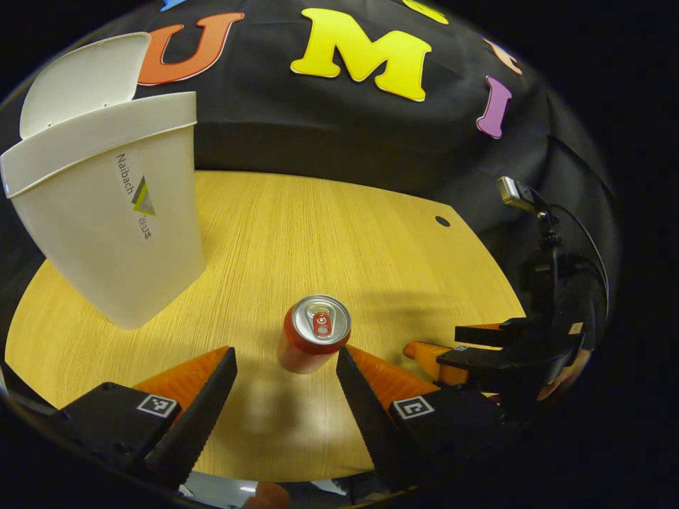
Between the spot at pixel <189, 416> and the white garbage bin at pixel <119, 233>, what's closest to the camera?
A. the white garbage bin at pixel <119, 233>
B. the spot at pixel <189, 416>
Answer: B
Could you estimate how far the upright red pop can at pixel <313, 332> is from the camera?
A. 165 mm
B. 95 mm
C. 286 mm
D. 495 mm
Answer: A
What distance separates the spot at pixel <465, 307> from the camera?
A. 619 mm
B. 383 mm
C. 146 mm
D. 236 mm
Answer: B
